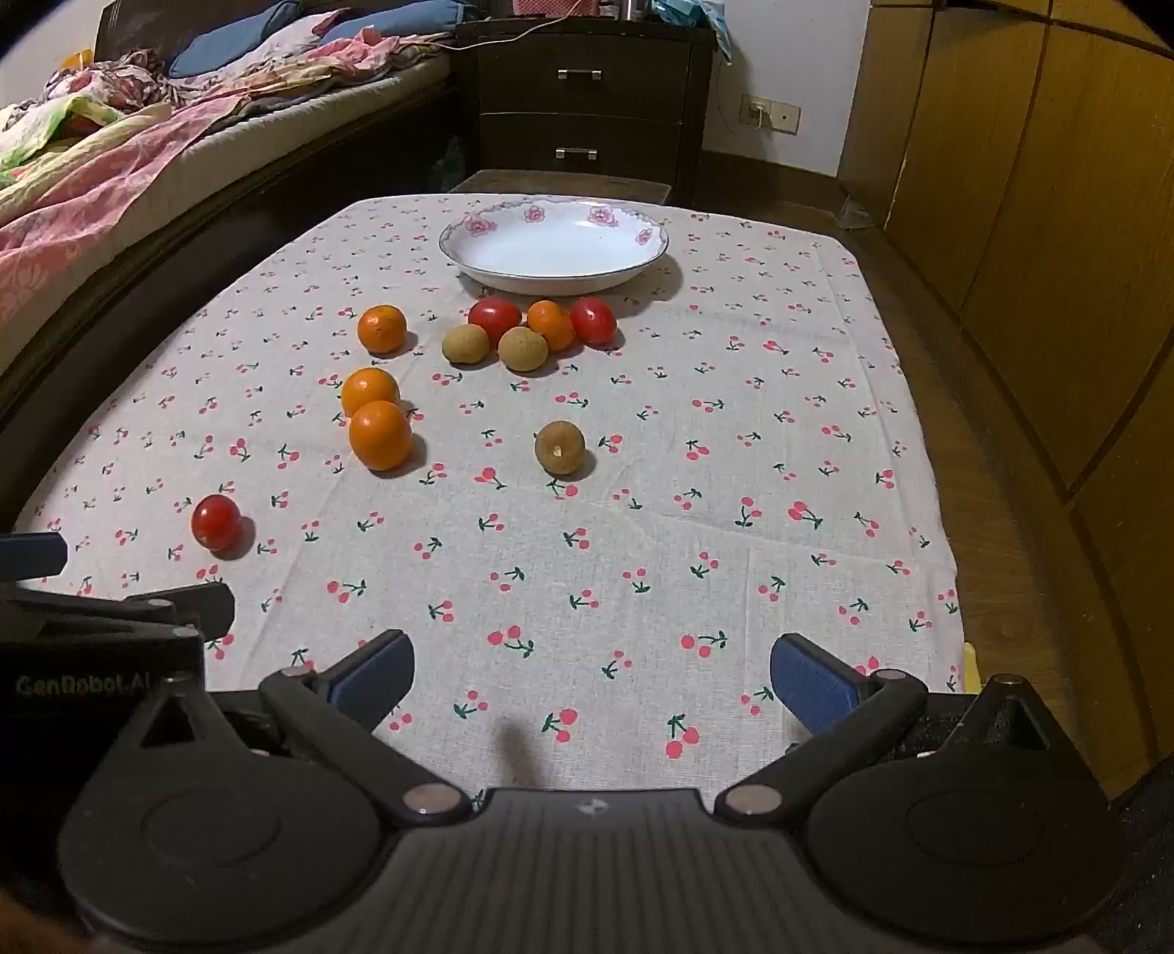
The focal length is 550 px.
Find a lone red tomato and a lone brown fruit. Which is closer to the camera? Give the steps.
Lone red tomato: pixel (215, 522), depth ≈ 22.6 cm
Lone brown fruit: pixel (560, 450), depth ≈ 26.9 cm
Depths: 22.6 < 26.9
Closer to the camera: lone red tomato
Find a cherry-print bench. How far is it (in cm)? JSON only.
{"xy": [771, 441], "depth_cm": 30.6}
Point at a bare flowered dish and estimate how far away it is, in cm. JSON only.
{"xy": [555, 246], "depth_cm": 45.1}
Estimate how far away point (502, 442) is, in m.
0.296
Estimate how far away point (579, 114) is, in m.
0.992
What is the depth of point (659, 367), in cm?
34.6
